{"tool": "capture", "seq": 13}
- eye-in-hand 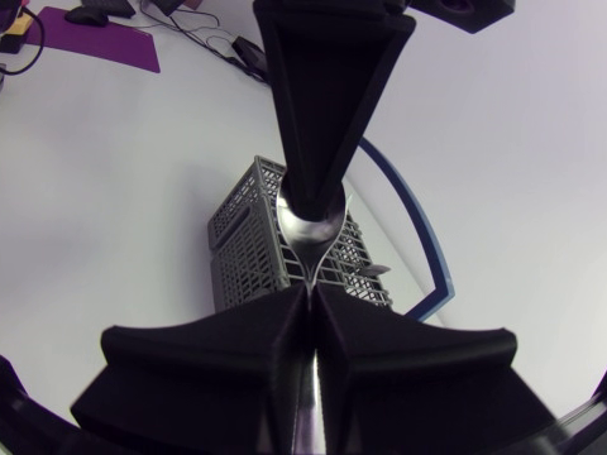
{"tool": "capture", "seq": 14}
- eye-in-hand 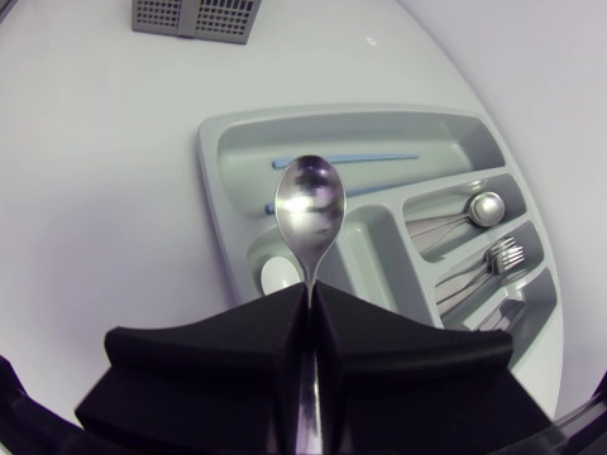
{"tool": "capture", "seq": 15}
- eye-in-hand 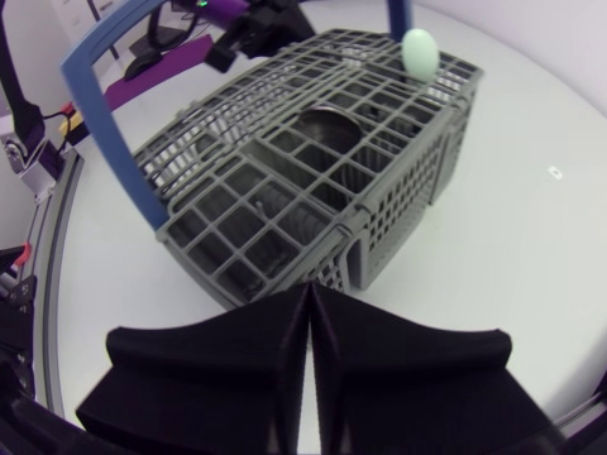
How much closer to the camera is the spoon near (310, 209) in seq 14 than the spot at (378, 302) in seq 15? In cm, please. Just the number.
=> 10.0
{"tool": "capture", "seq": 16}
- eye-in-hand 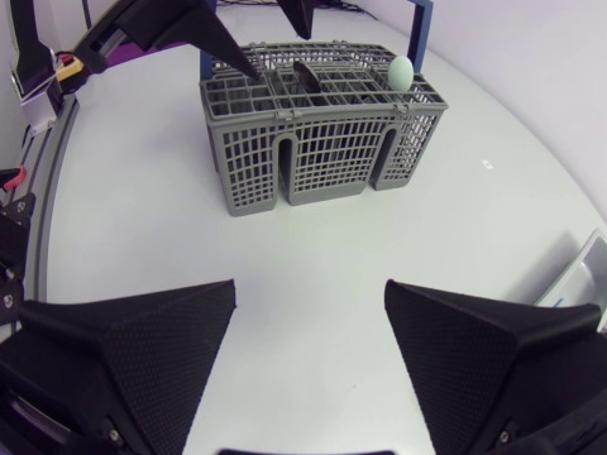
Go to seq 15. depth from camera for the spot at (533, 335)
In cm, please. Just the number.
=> 16.0
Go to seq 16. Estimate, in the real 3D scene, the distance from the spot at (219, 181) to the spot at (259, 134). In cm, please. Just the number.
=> 12.3
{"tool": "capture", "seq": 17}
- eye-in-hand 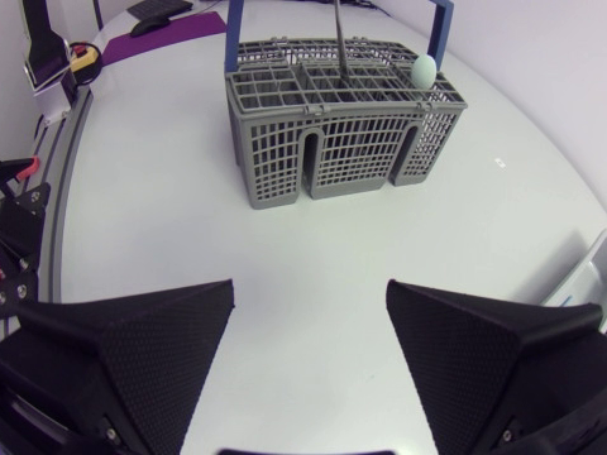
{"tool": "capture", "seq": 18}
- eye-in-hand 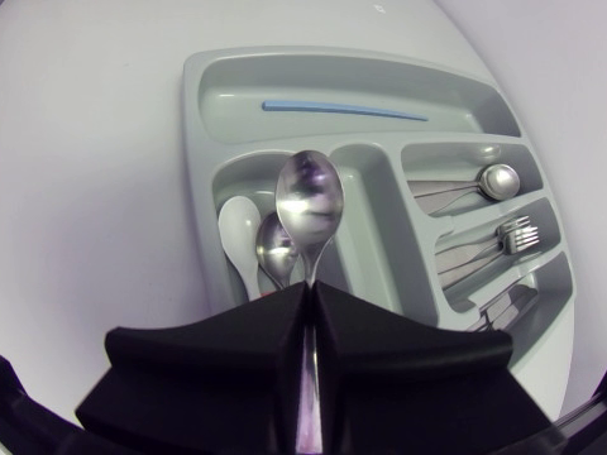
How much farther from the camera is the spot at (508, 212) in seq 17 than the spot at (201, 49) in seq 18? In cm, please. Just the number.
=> 11.4
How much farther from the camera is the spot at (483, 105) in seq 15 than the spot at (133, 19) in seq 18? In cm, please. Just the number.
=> 11.7
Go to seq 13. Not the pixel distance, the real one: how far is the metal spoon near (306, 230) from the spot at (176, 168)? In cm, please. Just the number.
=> 33.6
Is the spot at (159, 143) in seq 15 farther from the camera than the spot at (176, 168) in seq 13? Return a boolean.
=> False
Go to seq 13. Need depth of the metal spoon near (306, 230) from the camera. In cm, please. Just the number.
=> 11.6
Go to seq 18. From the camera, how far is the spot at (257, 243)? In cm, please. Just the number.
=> 16.2
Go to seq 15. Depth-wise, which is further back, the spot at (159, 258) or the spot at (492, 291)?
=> spot at (159, 258)
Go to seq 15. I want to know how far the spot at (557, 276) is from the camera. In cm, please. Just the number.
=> 17.7
